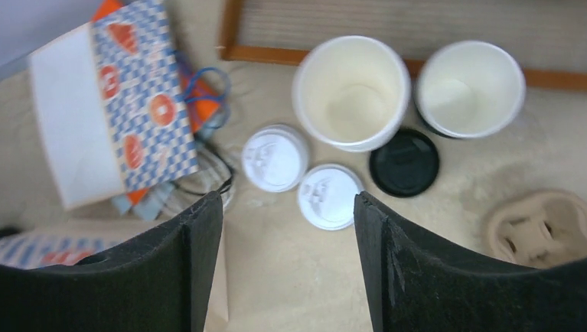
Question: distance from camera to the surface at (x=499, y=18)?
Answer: 0.411 m

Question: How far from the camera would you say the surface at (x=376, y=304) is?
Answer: 0.109 m

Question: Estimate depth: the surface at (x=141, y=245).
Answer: 0.086 m

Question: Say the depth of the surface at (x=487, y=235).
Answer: 0.357 m

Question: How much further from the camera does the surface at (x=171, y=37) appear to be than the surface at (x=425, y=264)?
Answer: 0.438 m

